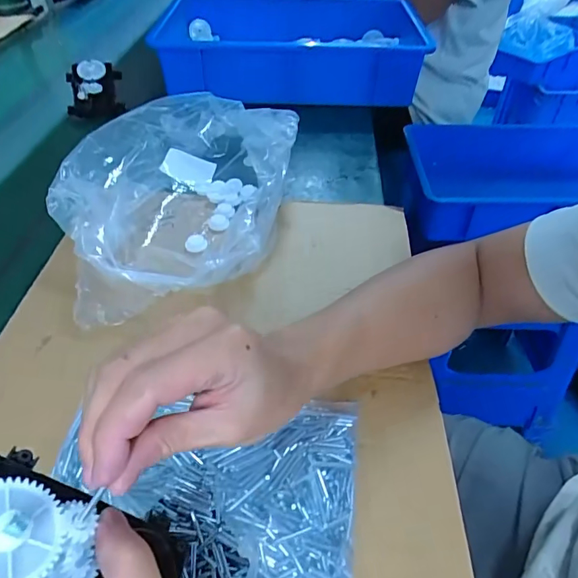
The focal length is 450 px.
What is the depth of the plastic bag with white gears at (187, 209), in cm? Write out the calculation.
Endpoints: (45, 200), (281, 200)
Real size: about 24.3 cm
Size in pixels = 281 - 45 = 236 px
Depth = focal length * real size / size in pixels = 450 * 24.3 / 236 = 46.3 cm
